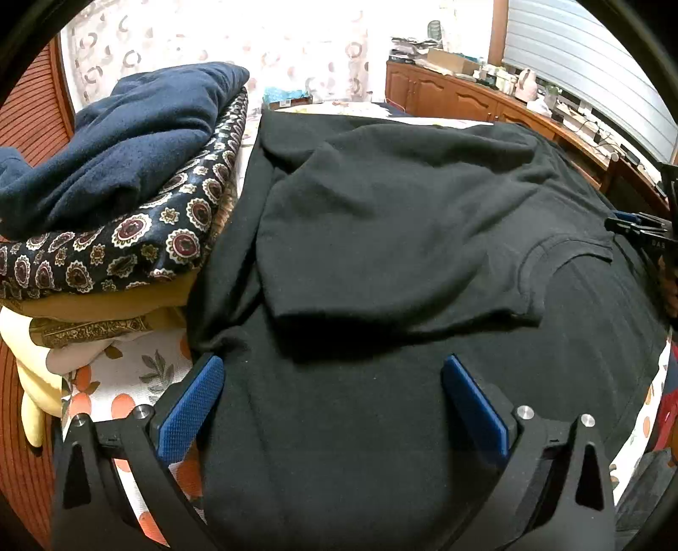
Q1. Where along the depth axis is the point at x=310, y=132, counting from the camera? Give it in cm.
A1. Its depth is about 19.2 centimeters.

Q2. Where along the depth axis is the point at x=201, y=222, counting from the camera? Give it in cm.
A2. Its depth is about 8.9 centimeters.

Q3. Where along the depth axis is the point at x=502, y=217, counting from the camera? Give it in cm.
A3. Its depth is about 16.1 centimeters.

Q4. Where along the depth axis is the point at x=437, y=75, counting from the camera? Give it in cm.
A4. Its depth is about 115.1 centimeters.

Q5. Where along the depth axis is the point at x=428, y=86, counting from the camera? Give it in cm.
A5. Its depth is about 127.2 centimeters.

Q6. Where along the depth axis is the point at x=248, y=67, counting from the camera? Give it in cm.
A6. Its depth is about 121.6 centimeters.

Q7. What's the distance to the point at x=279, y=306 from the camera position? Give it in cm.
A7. Depth: 10.3 centimeters.

